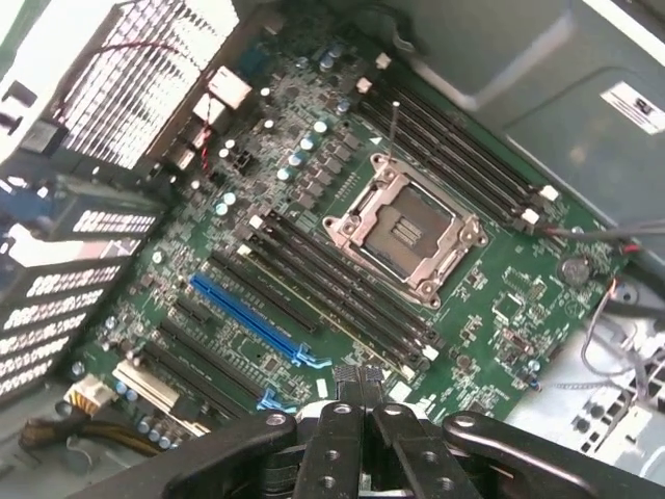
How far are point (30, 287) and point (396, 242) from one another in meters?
0.216

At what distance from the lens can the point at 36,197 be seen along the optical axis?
17.3 cm

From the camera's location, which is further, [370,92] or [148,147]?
[370,92]

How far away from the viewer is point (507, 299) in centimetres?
29.8

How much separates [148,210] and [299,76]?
0.139m

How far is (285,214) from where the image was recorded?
0.293m

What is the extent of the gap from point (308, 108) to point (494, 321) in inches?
8.05

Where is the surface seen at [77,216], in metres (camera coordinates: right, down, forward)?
(-0.121, -0.018, 0.194)

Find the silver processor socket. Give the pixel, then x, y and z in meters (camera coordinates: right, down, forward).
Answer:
(405,234), at (0.053, -0.014, 0.293)

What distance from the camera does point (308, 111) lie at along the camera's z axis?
0.950 ft

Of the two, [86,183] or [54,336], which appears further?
[54,336]

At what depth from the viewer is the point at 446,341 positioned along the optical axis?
0.299m

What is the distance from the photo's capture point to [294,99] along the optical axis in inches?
11.38

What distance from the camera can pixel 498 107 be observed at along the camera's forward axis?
261 millimetres

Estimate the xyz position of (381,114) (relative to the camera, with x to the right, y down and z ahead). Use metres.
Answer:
(0.036, -0.099, 0.289)

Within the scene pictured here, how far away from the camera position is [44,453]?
24.2cm

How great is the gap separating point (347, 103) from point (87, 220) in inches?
7.07

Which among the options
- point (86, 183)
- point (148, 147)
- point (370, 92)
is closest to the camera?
point (86, 183)

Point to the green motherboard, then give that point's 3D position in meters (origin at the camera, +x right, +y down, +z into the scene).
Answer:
[343,239], at (0.009, -0.011, 0.292)
